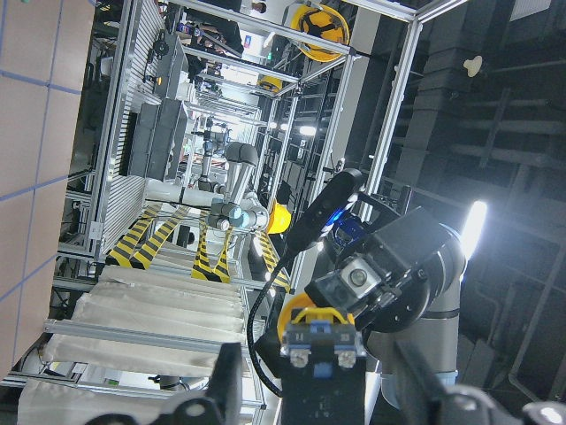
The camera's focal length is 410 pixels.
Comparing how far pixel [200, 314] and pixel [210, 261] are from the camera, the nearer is pixel [210, 261].
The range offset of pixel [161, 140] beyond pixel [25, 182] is 1.05 meters.
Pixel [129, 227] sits 2.58 meters from the camera.
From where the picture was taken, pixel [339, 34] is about 1.92 meters away.
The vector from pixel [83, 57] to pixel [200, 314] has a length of 2.28 meters.
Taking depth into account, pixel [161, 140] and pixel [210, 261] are 0.68 meters apart.
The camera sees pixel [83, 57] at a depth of 1.12 meters.
